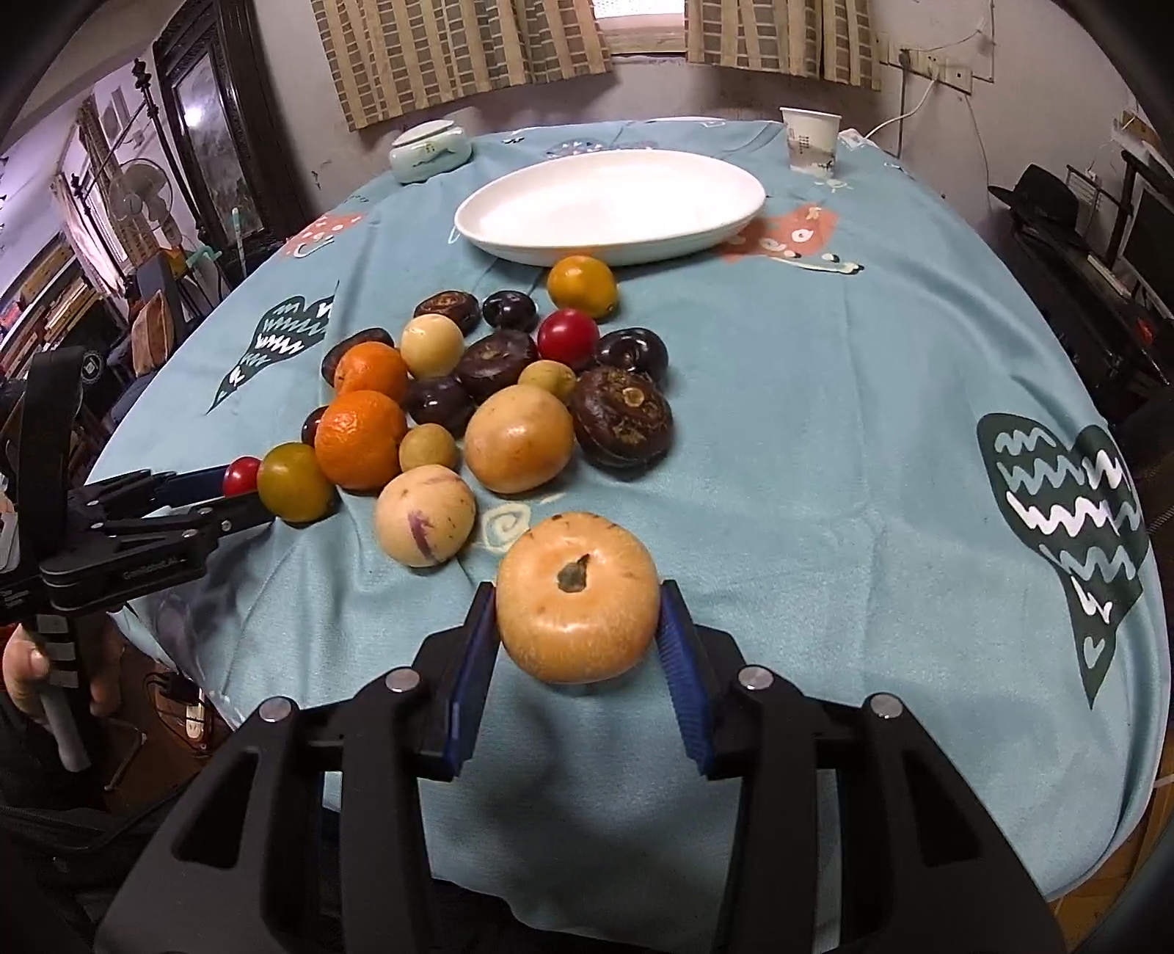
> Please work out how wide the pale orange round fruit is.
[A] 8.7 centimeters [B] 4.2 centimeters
[B] 4.2 centimeters
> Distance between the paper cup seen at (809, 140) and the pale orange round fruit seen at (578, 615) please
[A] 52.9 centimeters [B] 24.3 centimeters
[A] 52.9 centimeters
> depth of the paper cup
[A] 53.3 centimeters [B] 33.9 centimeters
[B] 33.9 centimeters
